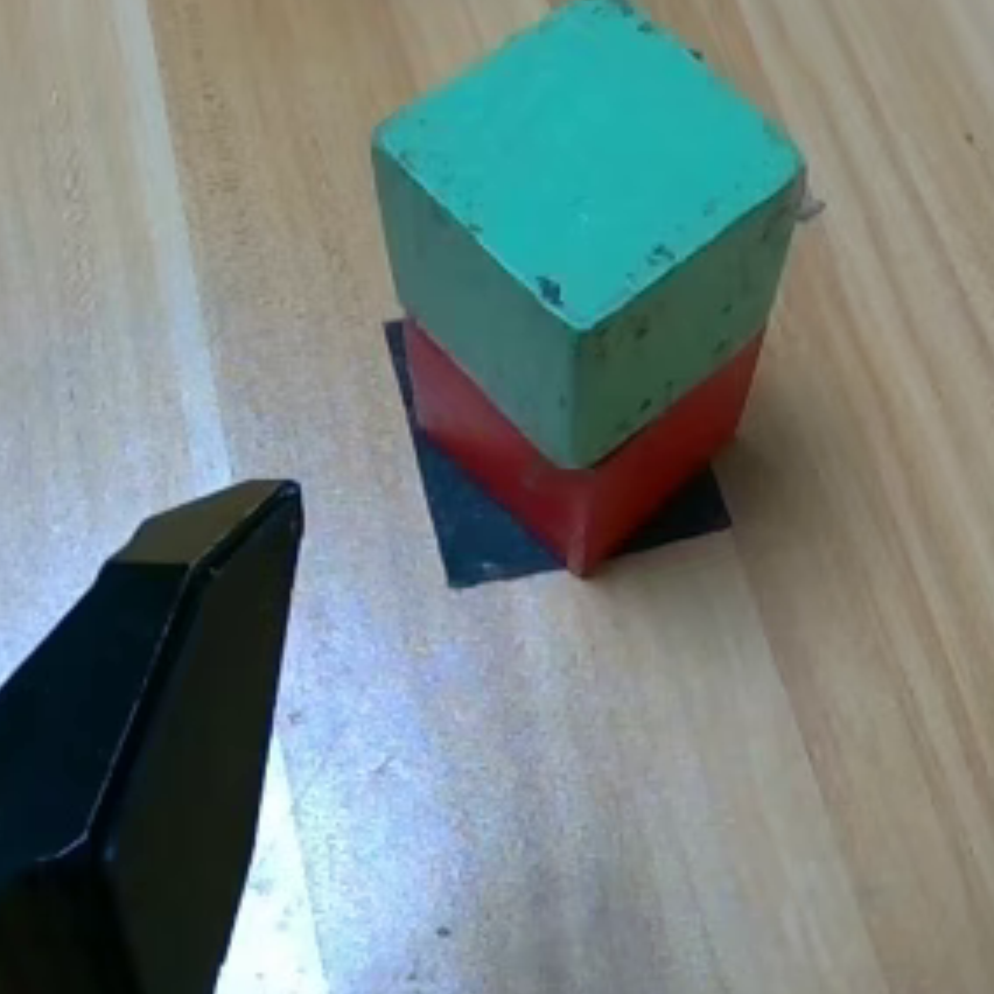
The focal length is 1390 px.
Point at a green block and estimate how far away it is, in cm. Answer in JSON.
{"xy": [586, 204], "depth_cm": 17.3}
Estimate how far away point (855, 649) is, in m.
0.22
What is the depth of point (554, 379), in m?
0.18
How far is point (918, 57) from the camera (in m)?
0.28
